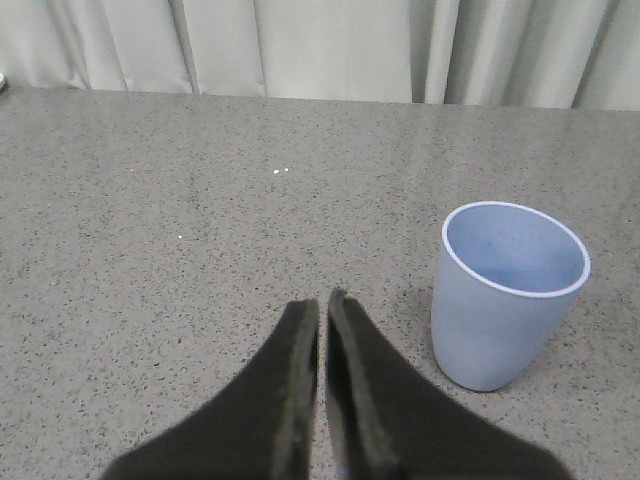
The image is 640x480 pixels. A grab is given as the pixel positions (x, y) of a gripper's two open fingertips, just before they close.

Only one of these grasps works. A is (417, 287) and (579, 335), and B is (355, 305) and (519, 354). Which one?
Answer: A

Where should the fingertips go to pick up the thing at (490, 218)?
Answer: [[426, 254], [582, 311]]

